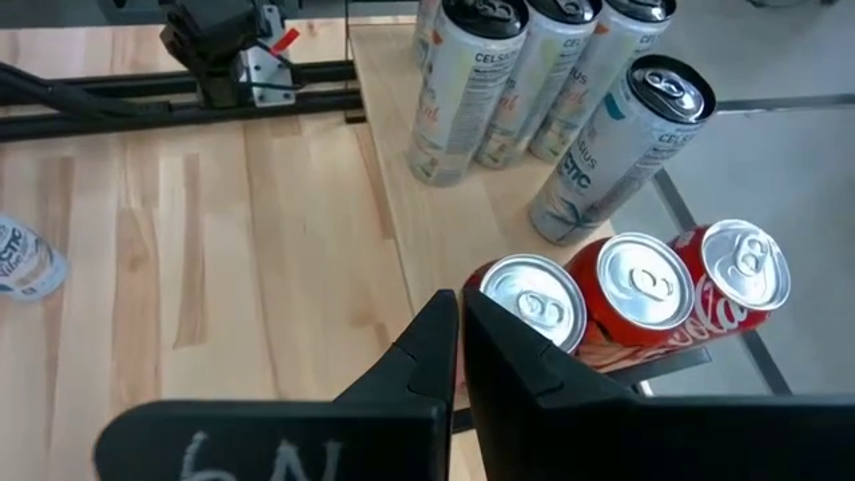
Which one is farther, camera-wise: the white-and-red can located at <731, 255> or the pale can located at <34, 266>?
The pale can.

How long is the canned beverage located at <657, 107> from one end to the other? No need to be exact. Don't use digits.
Fifteen centimetres.

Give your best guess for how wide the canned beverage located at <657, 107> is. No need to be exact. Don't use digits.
Five centimetres.

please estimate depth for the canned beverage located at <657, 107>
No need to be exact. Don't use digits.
Twenty-four centimetres.

